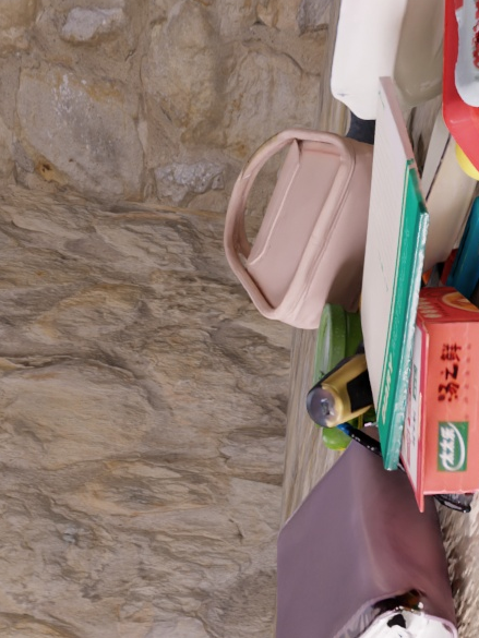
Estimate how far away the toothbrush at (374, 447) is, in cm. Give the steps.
Edges: (339, 428), (471, 509)
Physical size across the view ≈ 11.0 cm
Size in the image = sqrt((471 - 339)^2 + (509 - 428)^2) = 155 px
Focal length ≈ 1000 px
Distance = focal length * physical size / size in the image = 1000 * 11.0 / 155 = 71.0 cm
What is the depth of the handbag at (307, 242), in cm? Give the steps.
Edges: (300, 129), (300, 329)
Physical size across the view ≈ 20.7 cm
Size in the image = 329 - 129 = 200 px
Distance = focal length * physical size / size in the image = 1000 * 20.7 / 200 = 103.5 cm
